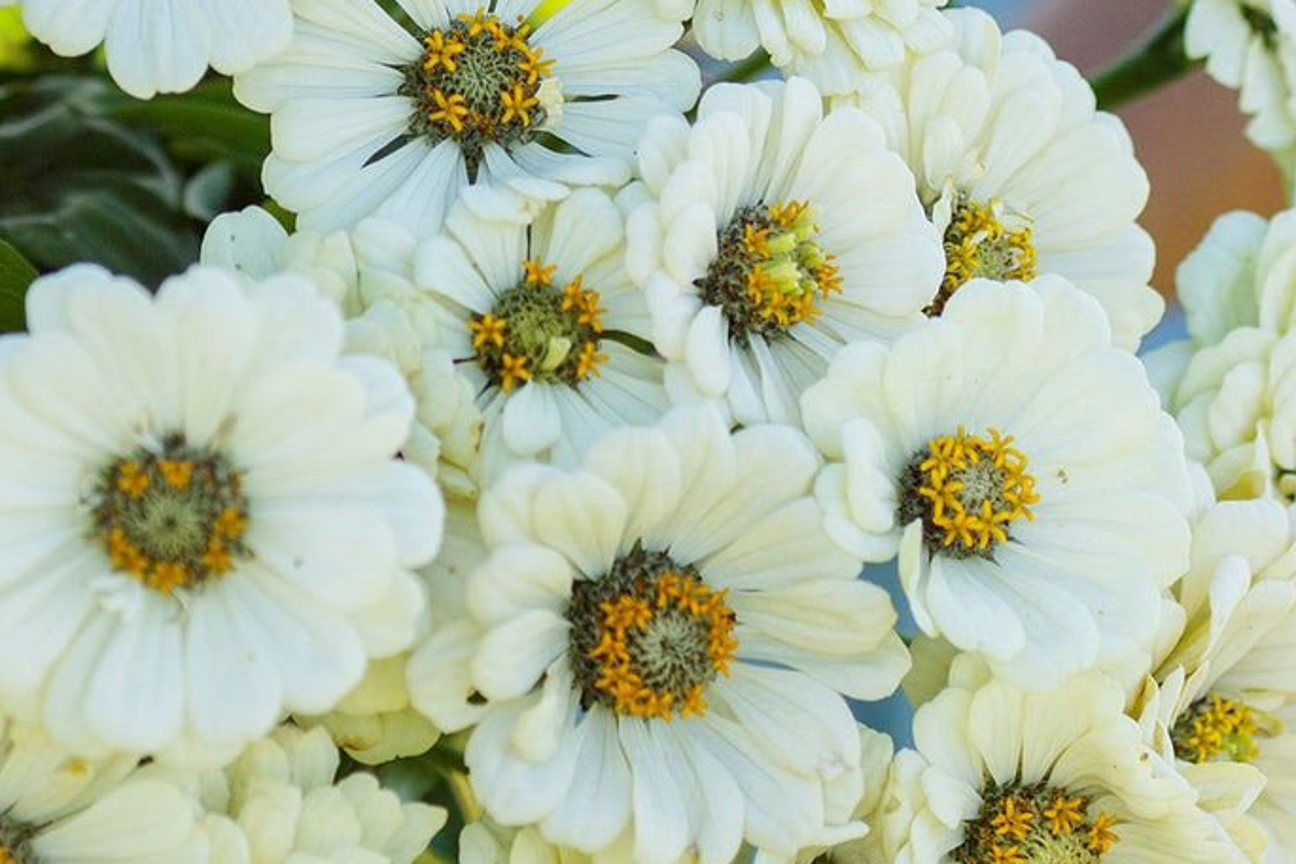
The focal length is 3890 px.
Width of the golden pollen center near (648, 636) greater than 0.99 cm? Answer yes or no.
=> yes
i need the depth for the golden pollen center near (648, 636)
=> The golden pollen center near (648, 636) lies at roughly 54 cm from the camera.
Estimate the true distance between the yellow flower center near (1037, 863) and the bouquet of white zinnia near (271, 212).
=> A straight line from the yellow flower center near (1037, 863) to the bouquet of white zinnia near (271, 212) would be 15 cm long.
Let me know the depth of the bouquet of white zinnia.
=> The camera sees the bouquet of white zinnia at a depth of 58 cm.
